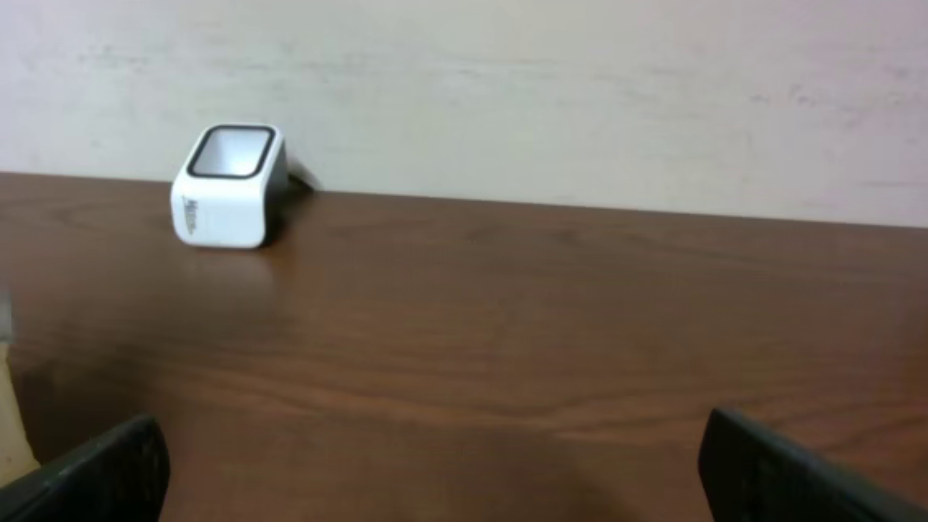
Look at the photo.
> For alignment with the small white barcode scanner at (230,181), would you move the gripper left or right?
left
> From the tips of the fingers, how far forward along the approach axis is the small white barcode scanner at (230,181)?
~15.5 in
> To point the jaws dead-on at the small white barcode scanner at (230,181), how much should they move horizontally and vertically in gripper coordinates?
left 7.0 in; down 2.1 in
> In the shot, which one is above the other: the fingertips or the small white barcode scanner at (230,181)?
the small white barcode scanner at (230,181)
